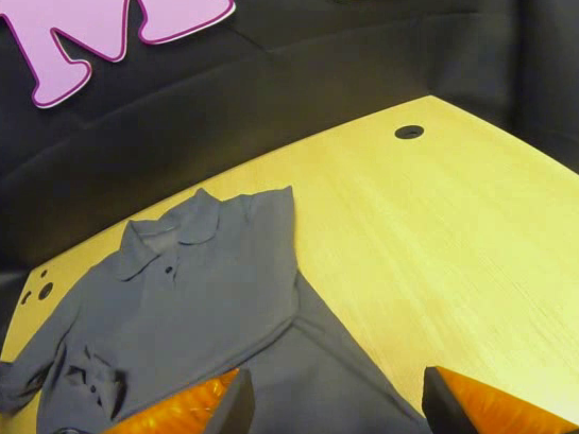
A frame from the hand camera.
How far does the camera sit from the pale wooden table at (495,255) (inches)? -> 12.3 inches
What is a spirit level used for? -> A spirit level is used to check whether a surface is perfectly horizontal or vertical.
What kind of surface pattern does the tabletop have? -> The tabletop has a light, fine wood-grain look.
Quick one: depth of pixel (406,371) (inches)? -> 10.1 inches
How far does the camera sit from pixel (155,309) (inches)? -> 17.0 inches
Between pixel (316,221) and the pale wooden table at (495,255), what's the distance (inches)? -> 9.8 inches
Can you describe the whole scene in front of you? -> A grey collared shirt is spread out on a pale yellow wooden table, with part of it folded or bunched. Behind the table is a dark backdrop with a pink letter on it, and two orange and dark gripper fingers show at the bottom of the view.
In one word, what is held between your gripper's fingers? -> Nothing
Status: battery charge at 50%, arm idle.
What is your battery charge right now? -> It's at 50%.
